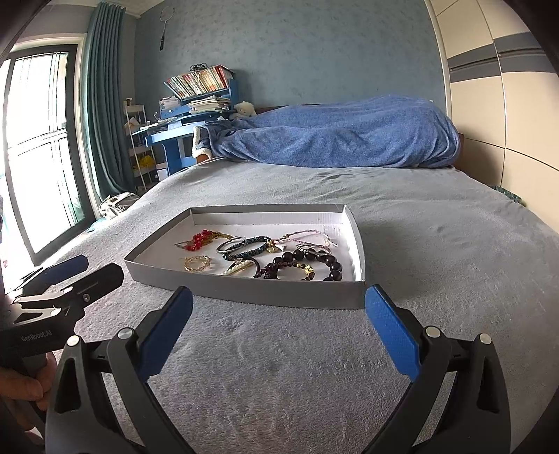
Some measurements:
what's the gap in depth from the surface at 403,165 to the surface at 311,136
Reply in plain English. Around 14.8cm, I think.
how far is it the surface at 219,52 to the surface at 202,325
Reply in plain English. 216.3cm
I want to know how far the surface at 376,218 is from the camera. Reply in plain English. Roughly 37.2cm.
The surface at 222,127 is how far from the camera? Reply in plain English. It's 116.3cm away.
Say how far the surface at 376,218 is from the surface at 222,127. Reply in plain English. About 111.5cm, straight-line.
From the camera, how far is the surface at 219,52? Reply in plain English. 142.5cm or so.
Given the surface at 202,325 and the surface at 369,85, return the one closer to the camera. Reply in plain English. The nearer one is the surface at 202,325.
